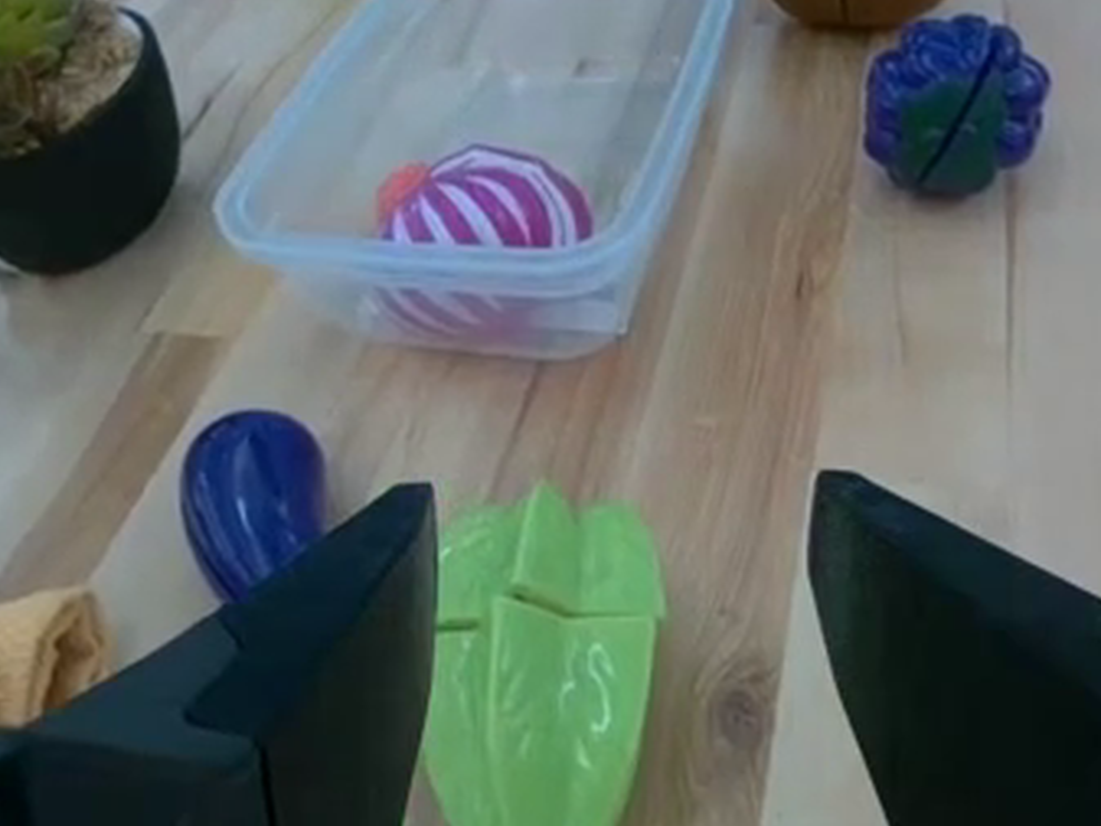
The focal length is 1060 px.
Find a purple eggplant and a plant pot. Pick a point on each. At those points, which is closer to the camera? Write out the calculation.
Purple eggplant: at (253, 461), depth ≈ 25.3 cm
Plant pot: at (57, 204), depth ≈ 33.8 cm
Compare the depths: 25.3 < 33.8
Closer to the camera: purple eggplant
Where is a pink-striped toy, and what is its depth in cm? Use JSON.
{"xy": [485, 200], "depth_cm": 28.4}
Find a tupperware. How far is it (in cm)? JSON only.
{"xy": [534, 34], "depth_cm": 39.4}
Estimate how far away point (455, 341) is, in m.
0.306
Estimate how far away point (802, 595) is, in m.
0.234
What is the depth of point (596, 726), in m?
0.187
